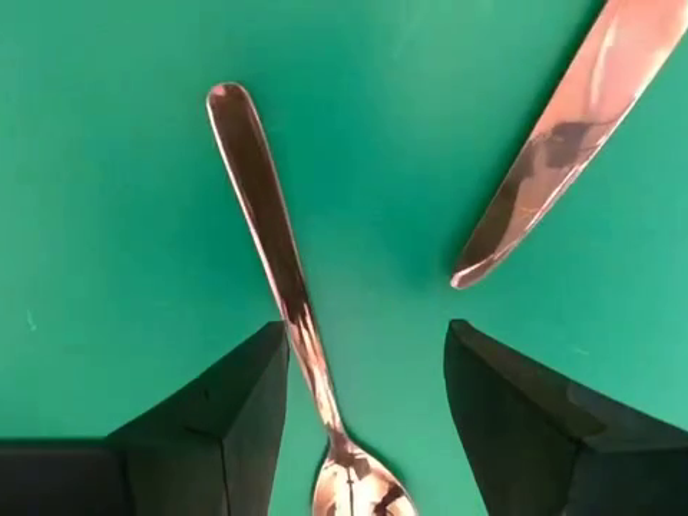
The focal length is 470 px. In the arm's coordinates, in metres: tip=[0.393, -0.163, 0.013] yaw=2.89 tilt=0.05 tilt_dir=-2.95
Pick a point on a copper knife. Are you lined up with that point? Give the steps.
Copper knife: pixel (572, 136)
Going straight down, the gripper lands at: (353, 312)
Error right in the picture ≈ 0.050 m
Error up in the picture ≈ 0.046 m
Picture right, in the arm's axes = (cos(yaw), sin(yaw)) = (cos(2.89), sin(2.89)) = (-0.969, 0.249)
Picture up, in the arm's axes = (-sin(yaw), cos(yaw)) = (-0.249, -0.969)
Move = error right × picture right + error up × picture up = 0.050 × (-0.969, 0.249) + 0.046 × (-0.249, -0.969) = (-0.060, -0.032) m
Goal = tip + move = (0.393, -0.163) + (-0.060, -0.032) = (0.333, -0.195) m
Distance to move = √((-0.060)² + (-0.032)²) = 0.068 m
Lined up (within 0.02 m)? 0.068 ≥ 0.02, so no
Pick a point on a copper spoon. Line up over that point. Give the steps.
Copper spoon: pixel (278, 273)
Going straight down, the gripper lands at: (353, 312)
Error right in the picture ≈ -0.020 m
Error up in the picture ≈ 0.012 m
Picture right, in the arm's axes = (cos(yaw), sin(yaw)) = (cos(2.89), sin(2.89)) = (-0.969, 0.249)
Picture up, in the arm's axes = (-sin(yaw), cos(yaw)) = (-0.249, -0.969)
Move = error right × picture right + error up × picture up = -0.020 × (-0.969, 0.249) + 0.012 × (-0.249, -0.969) = (0.016, -0.017) m
Goal = tip + move = (0.393, -0.163) + (0.016, -0.017) = (0.409, -0.180) m
Distance to move = √(0.016² + (-0.017)²) = 0.023 m
Lined up before moving (within 0.02 m)? 0.023 ≥ 0.02, so no
